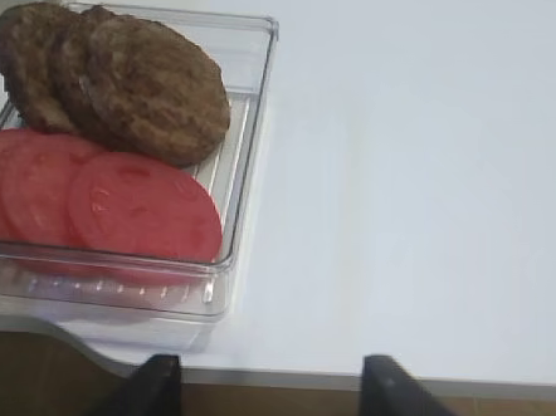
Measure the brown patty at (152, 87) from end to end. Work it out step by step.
Real size ≈ 8.7 cm
Opposite edges: (88, 45), (224, 135)
Size in pixels = sqrt((224 - 88)^2 + (135 - 45)^2) = 163 px
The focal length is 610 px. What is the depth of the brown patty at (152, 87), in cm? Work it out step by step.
Distance = focal length * real size / size in pixels = 610 * 8.7 / 163 = 32.6 cm
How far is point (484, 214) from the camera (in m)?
0.351
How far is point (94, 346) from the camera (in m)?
0.298
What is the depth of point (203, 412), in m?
1.187
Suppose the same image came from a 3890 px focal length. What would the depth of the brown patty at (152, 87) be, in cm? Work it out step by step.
Distance = focal length * real size / size in pixels = 3890 * 8.7 / 163 = 207.6 cm
